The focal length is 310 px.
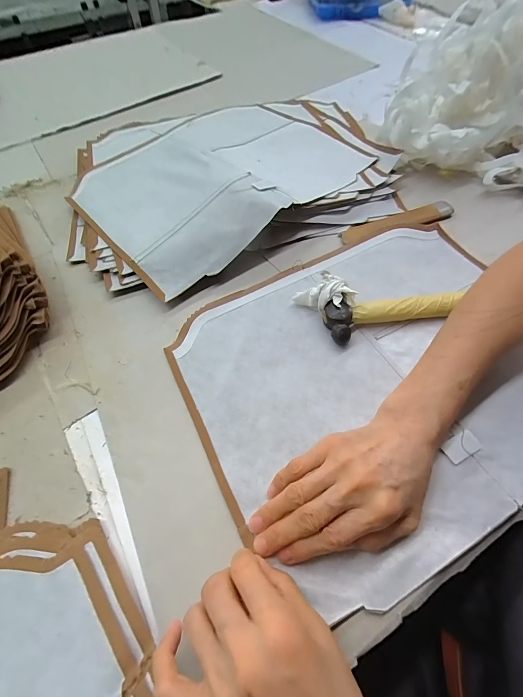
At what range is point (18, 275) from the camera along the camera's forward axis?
13.77 inches

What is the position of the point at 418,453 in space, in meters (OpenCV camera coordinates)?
(0.123, 0.082, 0.245)

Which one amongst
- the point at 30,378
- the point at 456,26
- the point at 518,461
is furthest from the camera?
the point at 456,26

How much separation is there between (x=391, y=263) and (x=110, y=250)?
0.37 m

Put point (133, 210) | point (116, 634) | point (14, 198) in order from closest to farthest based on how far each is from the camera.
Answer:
1. point (116, 634)
2. point (133, 210)
3. point (14, 198)

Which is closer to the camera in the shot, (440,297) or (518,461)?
(518,461)

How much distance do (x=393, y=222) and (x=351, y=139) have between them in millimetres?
196

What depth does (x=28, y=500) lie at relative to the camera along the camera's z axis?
0.895 feet

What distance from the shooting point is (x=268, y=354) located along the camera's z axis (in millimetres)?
343

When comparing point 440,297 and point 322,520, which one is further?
point 440,297

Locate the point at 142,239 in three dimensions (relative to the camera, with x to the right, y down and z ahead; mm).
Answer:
(-157, -143, 413)

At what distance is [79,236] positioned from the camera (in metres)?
0.44

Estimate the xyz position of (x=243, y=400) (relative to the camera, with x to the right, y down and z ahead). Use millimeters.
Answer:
(-18, 52, 315)

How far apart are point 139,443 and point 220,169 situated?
37.9cm

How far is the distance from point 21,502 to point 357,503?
28.2 centimetres

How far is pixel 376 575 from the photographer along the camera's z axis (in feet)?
0.76

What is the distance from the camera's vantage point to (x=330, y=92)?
69.2 cm

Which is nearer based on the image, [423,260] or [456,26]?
[423,260]

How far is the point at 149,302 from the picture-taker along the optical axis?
1.236 feet

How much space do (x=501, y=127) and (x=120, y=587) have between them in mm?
742

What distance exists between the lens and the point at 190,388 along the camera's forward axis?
0.32 m

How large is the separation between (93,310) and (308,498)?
1.063 feet

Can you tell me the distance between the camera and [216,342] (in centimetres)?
35.0
